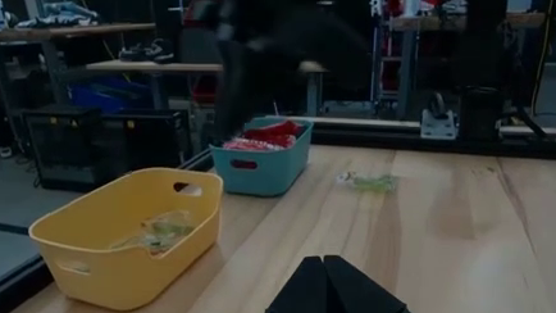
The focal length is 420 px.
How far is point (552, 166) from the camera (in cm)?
55.4
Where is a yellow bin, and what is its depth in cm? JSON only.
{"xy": [114, 277], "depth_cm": 29.0}
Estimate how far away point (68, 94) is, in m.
3.16
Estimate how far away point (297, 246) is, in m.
0.39
